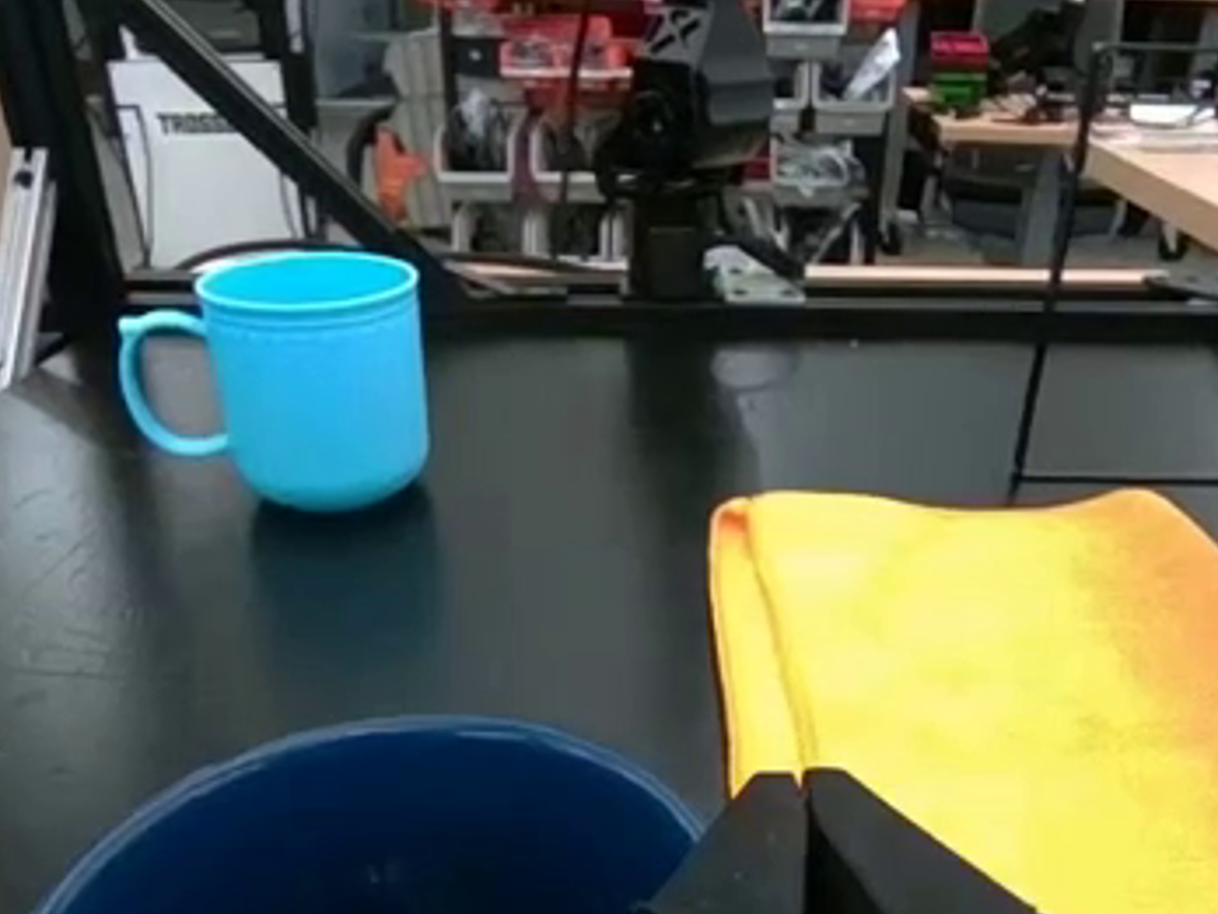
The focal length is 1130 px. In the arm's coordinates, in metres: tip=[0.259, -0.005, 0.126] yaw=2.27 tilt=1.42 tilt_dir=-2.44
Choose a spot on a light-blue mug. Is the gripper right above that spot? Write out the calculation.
Light-blue mug: pixel (309, 323)
Spot straight below the gripper: below the picture
Gap right in the picture ≈ -0.159 m
Gap up in the picture ≈ 0.345 m
Picture right, in the arm's axes = (cos(yaw), sin(yaw)) = (cos(2.27), sin(2.27)) = (-0.644, 0.765)
Picture up, in the arm's axes = (-sin(yaw), cos(yaw)) = (-0.765, -0.644)
Move = gap right × picture right + gap up × picture up = -0.159 × (-0.644, 0.765) + 0.345 × (-0.765, -0.644) = (-0.162, -0.344) m
New position = tip + move = (0.259, -0.005) + (-0.162, -0.344) = (0.097, -0.349) m
Distance to move = √((-0.162)² + (-0.344)²) = 0.380 m
Lined up (within 0.02 m)? 0.380 ≥ 0.02, so no
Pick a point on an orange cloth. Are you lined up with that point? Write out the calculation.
Orange cloth: pixel (1034, 663)
Spot straight below the gripper: below the picture
Gap right in the picture ≈ 0.106 m
Gap up in the picture ≈ 0.238 m
Picture right, in the arm's axes = (cos(yaw), sin(yaw)) = (cos(2.27), sin(2.27)) = (-0.644, 0.765)
Picture up, in the arm's axes = (-sin(yaw), cos(yaw)) = (-0.765, -0.644)
Move = gap right × picture right + gap up × picture up = 0.106 × (-0.644, 0.765) + 0.238 × (-0.765, -0.644) = (-0.250, -0.072) m
New position = tip + move = (0.259, -0.005) + (-0.250, -0.072) = (0.009, -0.077) m
Distance to move = √((-0.250)² + (-0.072)²) = 0.260 m
Lined up (within 0.02 m)? 0.260 ≥ 0.02, so no
